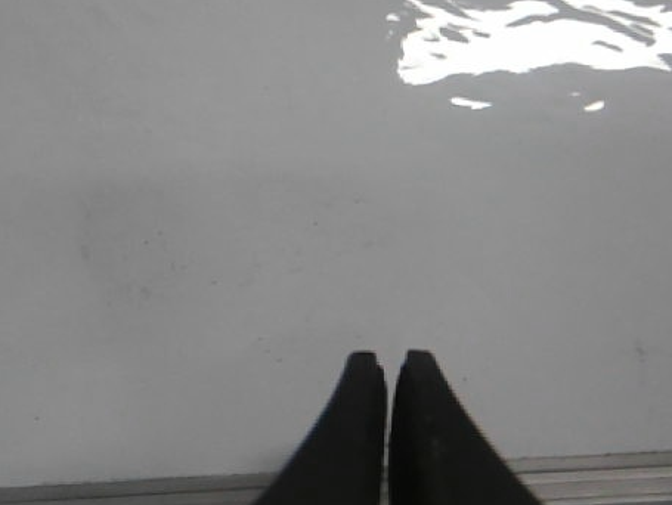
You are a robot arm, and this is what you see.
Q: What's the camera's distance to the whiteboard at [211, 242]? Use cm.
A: About 17.6 cm
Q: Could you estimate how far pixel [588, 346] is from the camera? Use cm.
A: About 16.9 cm
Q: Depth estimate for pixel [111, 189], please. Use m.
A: About 0.178 m
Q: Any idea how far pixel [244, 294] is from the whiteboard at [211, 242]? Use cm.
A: About 1.5 cm
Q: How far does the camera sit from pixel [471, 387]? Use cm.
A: About 16.9 cm
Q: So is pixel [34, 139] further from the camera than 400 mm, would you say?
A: No
